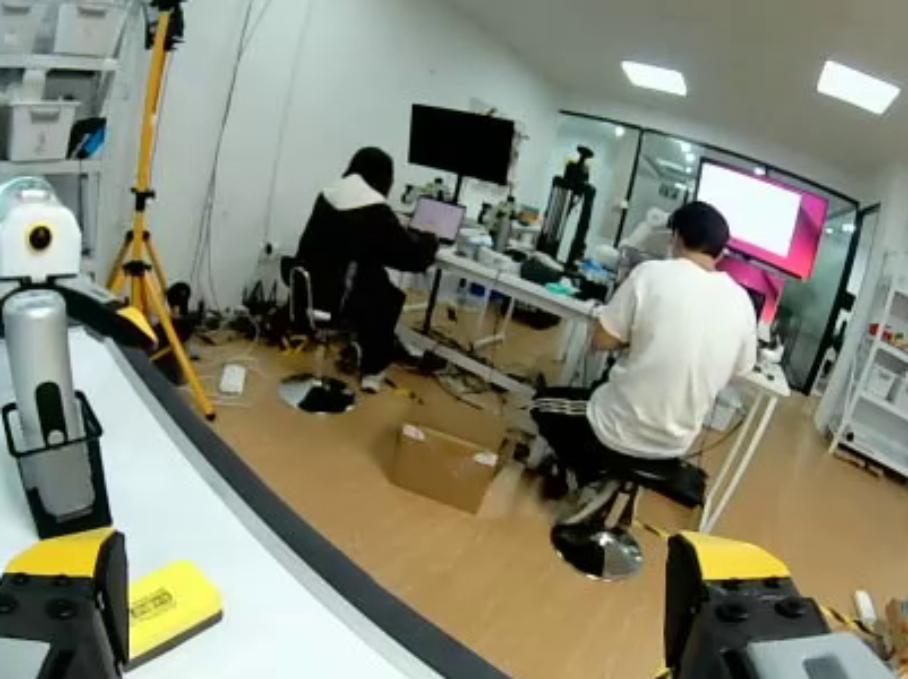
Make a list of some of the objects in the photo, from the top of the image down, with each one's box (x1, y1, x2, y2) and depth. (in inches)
1. yellow tripod: [109, 7, 215, 421], 65.3 in
2. white plastic bin: [7, 102, 77, 163], 50.3 in
3. black monitor: [408, 104, 514, 186], 92.8 in
4. pink display screen: [697, 161, 829, 281], 56.7 in
5. laptop: [408, 197, 466, 244], 89.0 in
6. black holder: [0, 392, 113, 539], 10.3 in
7. cardboard box: [389, 401, 505, 514], 61.7 in
8. black stool: [550, 455, 706, 579], 58.0 in
9. yellow whiteboard eraser: [127, 561, 222, 670], 10.3 in

